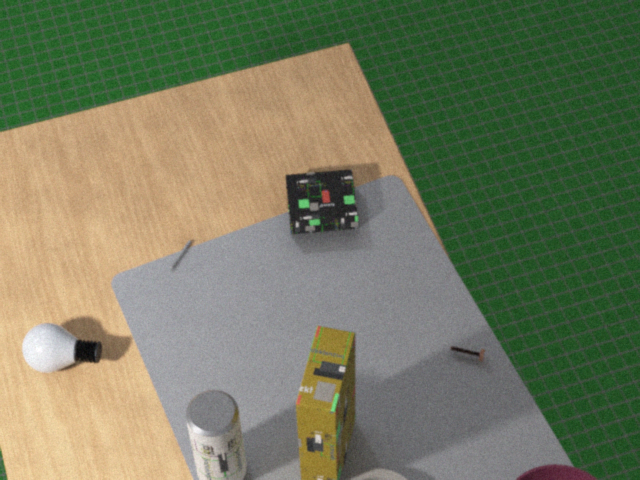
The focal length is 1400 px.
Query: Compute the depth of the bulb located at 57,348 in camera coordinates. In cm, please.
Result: 154 centimetres.
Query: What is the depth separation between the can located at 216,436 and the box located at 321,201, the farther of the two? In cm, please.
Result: 29 centimetres.
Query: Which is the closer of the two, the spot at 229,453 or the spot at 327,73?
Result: The spot at 229,453.
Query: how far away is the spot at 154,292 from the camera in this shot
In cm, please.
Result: 163 centimetres.
